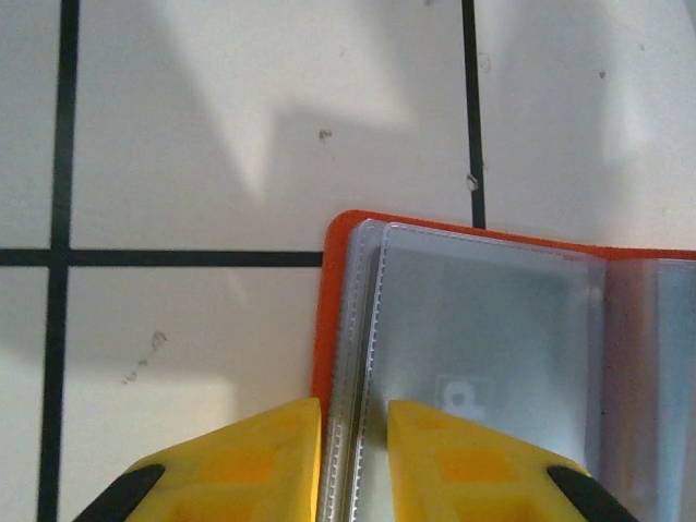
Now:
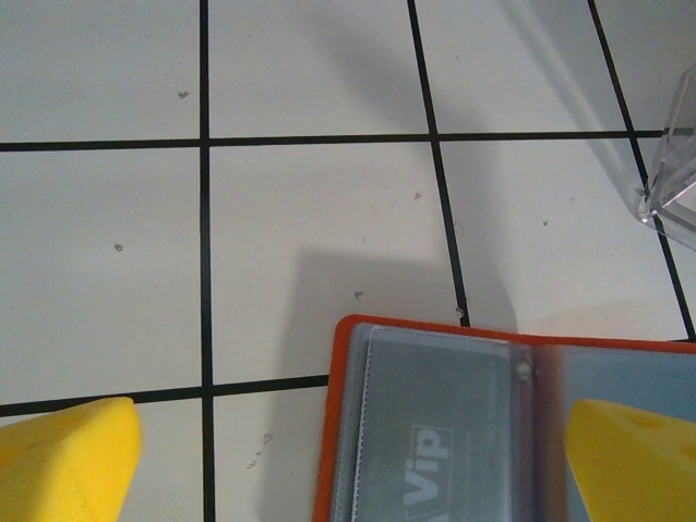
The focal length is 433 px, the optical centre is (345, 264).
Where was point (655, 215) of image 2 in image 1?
out of view
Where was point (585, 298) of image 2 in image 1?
[640, 185]
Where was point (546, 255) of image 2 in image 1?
[597, 120]
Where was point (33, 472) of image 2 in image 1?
on the gripper
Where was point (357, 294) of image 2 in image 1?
[324, 137]
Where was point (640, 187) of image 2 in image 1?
out of view
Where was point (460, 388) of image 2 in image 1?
[470, 287]
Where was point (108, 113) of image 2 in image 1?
out of view
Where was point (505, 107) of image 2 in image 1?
out of view
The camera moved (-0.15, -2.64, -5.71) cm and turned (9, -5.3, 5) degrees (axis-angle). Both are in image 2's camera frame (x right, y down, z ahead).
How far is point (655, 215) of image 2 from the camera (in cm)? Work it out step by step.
Match in image 1: out of view, so can't triangulate
Estimated depth ≈ 19.5 cm
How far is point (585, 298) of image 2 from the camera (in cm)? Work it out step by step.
Match in image 1: (640, 185)
Lens distortion: small
With the camera's turn undone = (640, 185) rotated by (-9, 5.3, -5) degrees = (690, 222)
Parallax in x = 690 − 585 = 105 px
Pixels from centre = 690 − 345 = 345 px
Depth = (focal length × move right − pixels from centre × move ahead) ÷ parallax = (433 × (-0.15) − 345 × (-5.71)) ÷ 105 = (-64.95 − (-1969.95)) ÷ 105 = 1905 ÷ 105 = 18.1 cm
